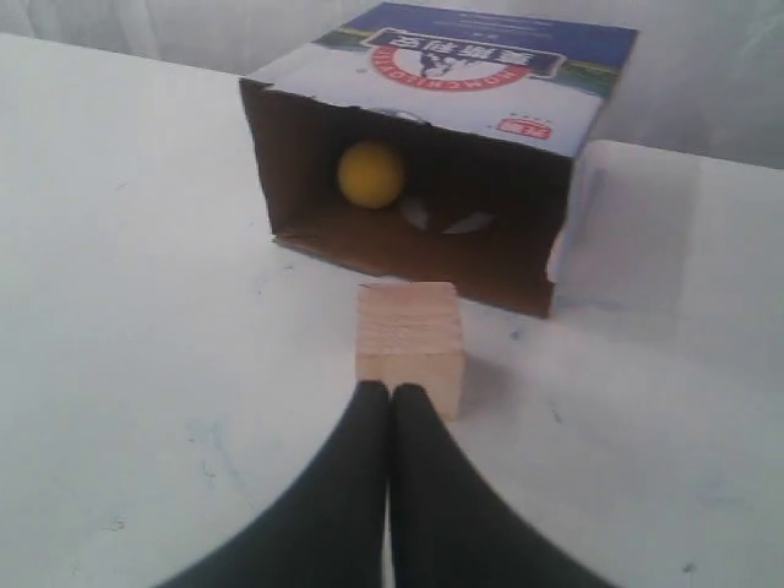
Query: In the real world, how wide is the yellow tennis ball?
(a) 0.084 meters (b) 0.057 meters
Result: b
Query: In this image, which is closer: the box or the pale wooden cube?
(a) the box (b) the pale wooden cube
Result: b
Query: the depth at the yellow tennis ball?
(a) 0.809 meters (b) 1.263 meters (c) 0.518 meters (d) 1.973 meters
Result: c
